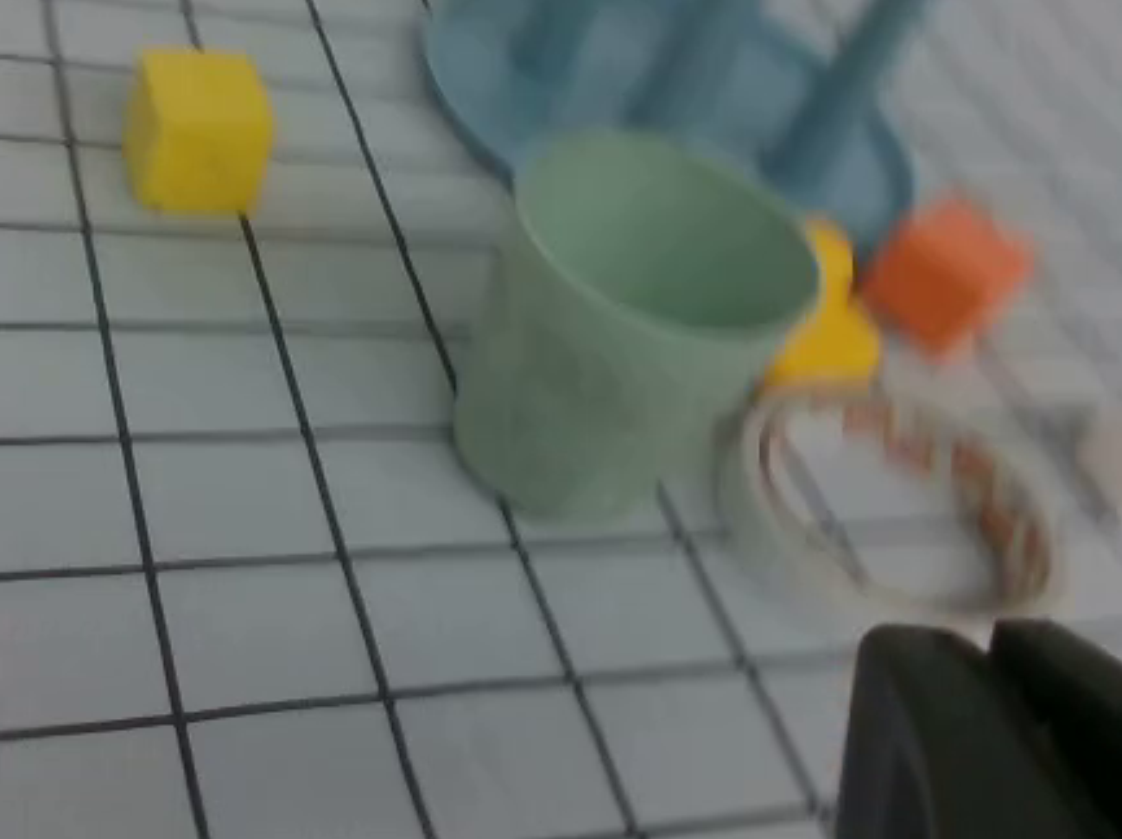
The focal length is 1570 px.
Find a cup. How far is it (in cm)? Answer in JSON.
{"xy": [656, 273], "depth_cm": 44.3}
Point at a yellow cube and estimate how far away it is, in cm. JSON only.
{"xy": [200, 115], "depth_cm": 47.3}
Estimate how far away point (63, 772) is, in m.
0.337
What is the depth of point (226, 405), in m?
0.436
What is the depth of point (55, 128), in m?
0.508
